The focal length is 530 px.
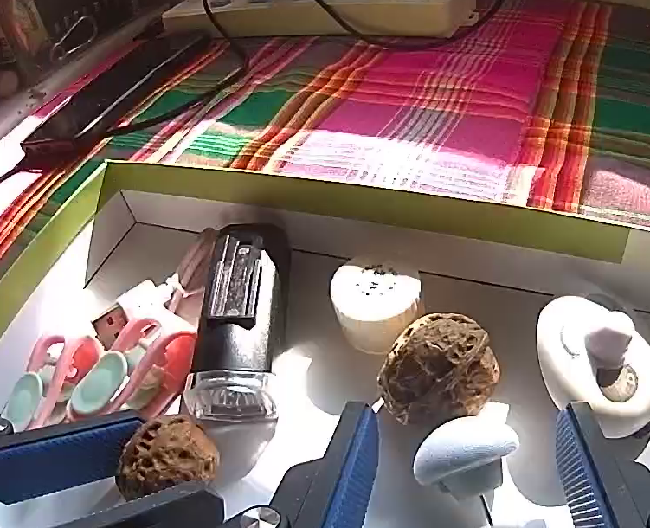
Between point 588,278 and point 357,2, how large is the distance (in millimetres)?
268

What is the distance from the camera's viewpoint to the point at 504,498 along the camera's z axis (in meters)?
0.120

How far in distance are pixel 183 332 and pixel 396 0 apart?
26.5cm

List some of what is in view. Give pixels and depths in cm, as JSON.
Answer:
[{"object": "white oval holder", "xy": [599, 366], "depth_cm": 11.7}, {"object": "power strip", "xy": [408, 10], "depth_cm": 31.7}, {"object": "grey mushroom-shaped pin", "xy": [466, 456], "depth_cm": 11.0}, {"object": "white cap", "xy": [376, 302], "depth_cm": 15.0}]

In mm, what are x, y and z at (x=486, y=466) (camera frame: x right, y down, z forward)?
(35, 46, 111)

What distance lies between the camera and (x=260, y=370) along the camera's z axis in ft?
0.480

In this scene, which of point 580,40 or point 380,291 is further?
point 580,40

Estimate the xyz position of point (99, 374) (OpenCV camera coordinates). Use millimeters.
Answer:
(-70, 32, 150)

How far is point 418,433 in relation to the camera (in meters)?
0.139

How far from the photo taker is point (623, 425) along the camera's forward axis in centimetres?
11.4

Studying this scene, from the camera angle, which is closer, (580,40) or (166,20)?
(580,40)

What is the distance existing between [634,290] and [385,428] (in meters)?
0.085

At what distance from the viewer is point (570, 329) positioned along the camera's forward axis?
0.124 m

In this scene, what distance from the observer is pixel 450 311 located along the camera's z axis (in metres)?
0.164

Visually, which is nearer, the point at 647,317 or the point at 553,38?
the point at 647,317

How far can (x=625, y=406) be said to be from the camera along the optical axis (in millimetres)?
115

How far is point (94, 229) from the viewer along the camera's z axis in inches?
8.43

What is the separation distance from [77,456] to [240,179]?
106 mm
